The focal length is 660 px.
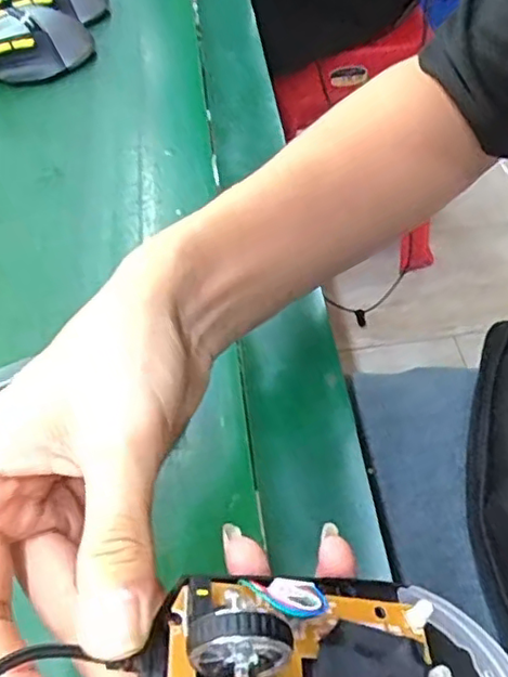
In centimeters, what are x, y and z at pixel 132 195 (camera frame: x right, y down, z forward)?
(-8.1, -9.6, 44.4)

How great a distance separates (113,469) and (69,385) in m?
0.036

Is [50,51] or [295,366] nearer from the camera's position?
[295,366]

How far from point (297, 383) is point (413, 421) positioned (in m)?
0.131

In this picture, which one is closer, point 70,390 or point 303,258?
point 70,390

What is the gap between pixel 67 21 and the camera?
22.01 inches

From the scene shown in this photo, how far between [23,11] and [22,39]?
0.096ft

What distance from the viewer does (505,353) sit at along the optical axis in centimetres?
39.7

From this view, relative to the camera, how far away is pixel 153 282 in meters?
0.232

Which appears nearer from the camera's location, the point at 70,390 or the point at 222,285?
the point at 70,390

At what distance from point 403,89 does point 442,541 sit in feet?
0.827

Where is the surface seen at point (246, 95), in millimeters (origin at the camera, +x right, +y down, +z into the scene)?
(-6, -188, 511)

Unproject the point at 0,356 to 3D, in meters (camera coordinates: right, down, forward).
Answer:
(-0.140, 0.010, 0.367)

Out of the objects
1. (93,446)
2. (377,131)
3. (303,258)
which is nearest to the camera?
(93,446)

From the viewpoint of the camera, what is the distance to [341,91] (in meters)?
1.100

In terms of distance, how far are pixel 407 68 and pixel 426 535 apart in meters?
0.263

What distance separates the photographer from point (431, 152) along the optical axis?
32.9 cm

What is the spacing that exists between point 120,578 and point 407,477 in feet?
0.913

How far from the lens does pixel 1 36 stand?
0.519 m

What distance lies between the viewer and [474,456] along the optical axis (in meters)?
0.361

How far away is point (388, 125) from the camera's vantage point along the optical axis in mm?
322

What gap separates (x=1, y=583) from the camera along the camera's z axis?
7.30 inches

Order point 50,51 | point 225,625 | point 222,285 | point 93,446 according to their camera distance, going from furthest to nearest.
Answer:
point 50,51, point 222,285, point 93,446, point 225,625
